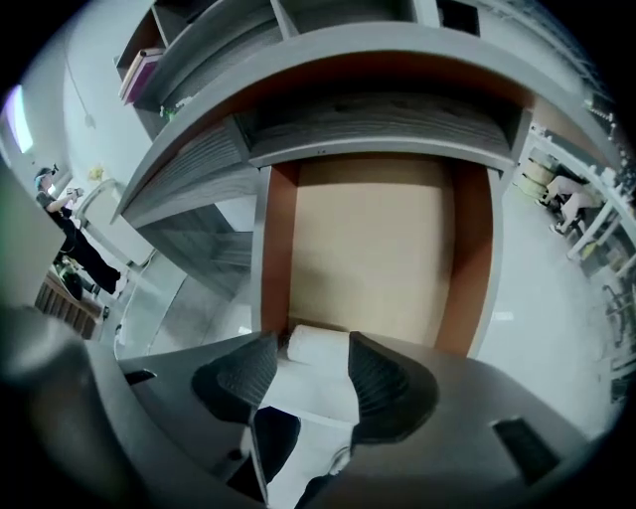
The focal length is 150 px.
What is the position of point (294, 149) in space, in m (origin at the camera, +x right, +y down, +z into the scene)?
(-0.014, -0.070, 0.085)

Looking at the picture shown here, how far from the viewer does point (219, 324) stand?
72.8 cm

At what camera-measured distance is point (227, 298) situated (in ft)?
2.499

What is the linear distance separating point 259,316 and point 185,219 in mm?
671

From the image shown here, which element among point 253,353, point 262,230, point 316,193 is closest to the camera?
point 253,353

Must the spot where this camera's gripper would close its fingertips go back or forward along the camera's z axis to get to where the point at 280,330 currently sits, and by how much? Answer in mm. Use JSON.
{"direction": "forward", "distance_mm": 40}

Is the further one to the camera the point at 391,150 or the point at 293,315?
the point at 293,315

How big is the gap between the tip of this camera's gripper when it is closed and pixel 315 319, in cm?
4.7

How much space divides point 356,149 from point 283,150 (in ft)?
0.156

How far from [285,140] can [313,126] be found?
0.021 meters

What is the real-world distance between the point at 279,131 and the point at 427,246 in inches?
5.99

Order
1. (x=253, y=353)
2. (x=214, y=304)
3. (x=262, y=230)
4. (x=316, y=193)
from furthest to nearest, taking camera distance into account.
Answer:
(x=214, y=304) > (x=316, y=193) > (x=262, y=230) > (x=253, y=353)

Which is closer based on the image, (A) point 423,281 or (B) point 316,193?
(A) point 423,281

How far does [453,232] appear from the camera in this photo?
107 millimetres

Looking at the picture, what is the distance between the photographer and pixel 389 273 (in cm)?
12.7

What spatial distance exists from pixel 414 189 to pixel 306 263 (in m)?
0.127

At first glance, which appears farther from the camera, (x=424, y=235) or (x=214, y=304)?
(x=214, y=304)

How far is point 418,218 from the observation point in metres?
0.117

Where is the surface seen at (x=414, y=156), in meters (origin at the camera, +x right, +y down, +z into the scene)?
(0.095, -0.097, 0.114)

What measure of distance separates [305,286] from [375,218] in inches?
3.78

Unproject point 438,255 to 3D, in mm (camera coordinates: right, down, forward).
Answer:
(110, 0, 113)

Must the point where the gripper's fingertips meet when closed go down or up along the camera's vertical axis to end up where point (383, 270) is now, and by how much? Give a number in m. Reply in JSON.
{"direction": "up", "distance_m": 0.040}

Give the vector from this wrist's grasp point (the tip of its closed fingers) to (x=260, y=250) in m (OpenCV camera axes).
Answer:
(-0.037, -0.058, 0.006)

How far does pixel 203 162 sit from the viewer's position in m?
0.108

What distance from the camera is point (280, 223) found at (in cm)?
13.1

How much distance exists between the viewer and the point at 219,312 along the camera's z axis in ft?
2.492

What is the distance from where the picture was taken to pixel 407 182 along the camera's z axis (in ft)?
0.386
